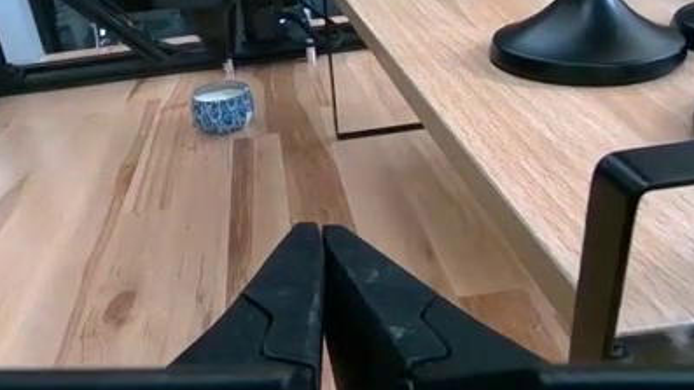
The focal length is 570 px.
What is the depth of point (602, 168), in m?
0.093
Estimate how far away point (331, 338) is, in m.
0.090
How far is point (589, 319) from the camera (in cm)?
10.5
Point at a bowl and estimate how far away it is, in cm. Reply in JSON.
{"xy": [222, 109], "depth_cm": 54.3}
